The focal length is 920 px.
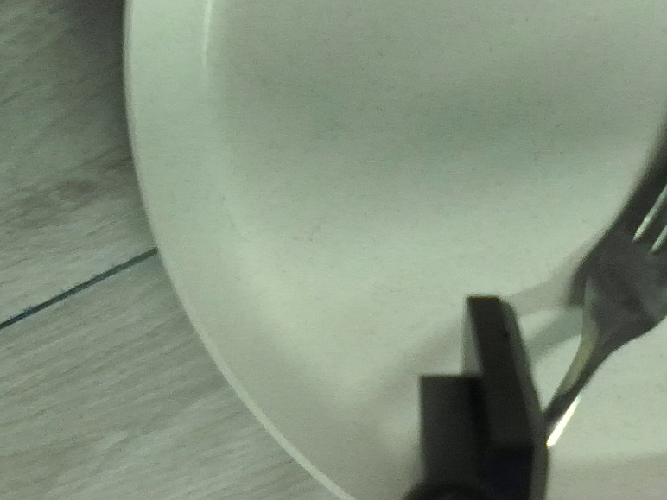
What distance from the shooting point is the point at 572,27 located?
0.224 m

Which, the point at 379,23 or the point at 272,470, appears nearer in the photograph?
the point at 379,23

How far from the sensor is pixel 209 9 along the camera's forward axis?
0.242 meters

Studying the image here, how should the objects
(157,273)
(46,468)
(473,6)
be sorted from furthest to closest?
(46,468)
(157,273)
(473,6)

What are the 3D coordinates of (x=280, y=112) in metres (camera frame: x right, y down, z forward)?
(-0.013, -0.035, 0.246)

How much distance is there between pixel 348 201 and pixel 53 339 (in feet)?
0.331

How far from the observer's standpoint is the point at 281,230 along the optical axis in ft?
0.826

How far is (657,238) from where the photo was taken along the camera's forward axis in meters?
0.228

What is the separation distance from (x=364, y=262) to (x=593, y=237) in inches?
2.35

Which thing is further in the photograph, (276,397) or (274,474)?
(274,474)

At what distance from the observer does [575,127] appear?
0.748 ft

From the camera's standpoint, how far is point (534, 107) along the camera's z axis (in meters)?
0.230

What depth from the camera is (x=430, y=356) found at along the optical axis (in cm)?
24.9

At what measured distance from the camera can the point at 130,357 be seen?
27.5cm

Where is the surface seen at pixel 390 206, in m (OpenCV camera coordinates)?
(0.015, -0.011, 0.244)

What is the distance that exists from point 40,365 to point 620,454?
171 mm

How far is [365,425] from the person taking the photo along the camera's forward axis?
0.831 feet

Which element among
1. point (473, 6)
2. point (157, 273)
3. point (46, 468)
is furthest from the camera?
point (46, 468)

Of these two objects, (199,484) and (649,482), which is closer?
(649,482)

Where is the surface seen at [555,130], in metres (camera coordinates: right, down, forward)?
(0.055, -0.029, 0.229)

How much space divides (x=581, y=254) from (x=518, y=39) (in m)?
0.055

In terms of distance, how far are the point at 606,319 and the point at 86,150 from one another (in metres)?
0.148
